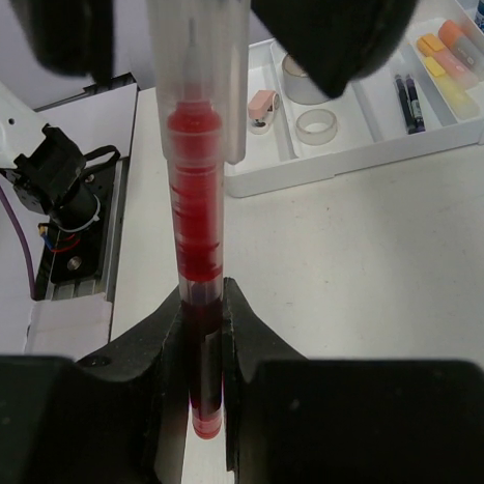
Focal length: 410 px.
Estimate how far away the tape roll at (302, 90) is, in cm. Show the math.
Actual span: about 6.7 cm
Edge pixels: (282, 66), (313, 104)
Span in pixels = sqrt((313 - 282)^2 + (104 - 66)^2) = 49 px
Depth = focal length * actual span / span in pixels = 410 * 6.7 / 49 = 56.1 cm
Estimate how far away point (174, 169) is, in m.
0.069
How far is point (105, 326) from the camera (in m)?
0.465
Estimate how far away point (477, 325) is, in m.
0.361
